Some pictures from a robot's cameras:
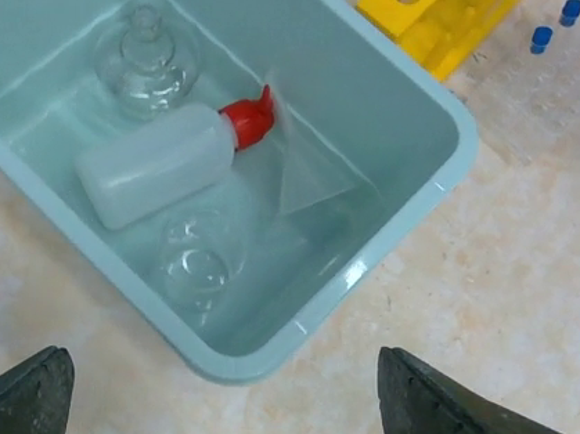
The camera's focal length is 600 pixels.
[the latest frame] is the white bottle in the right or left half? Left.
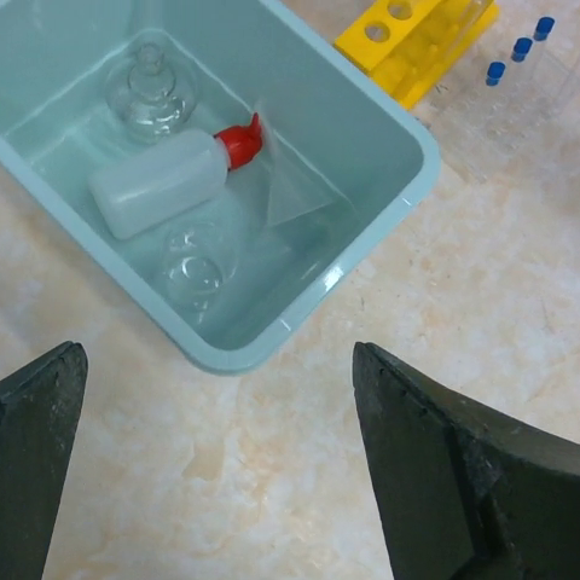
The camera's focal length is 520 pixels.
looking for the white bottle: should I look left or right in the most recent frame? Left.
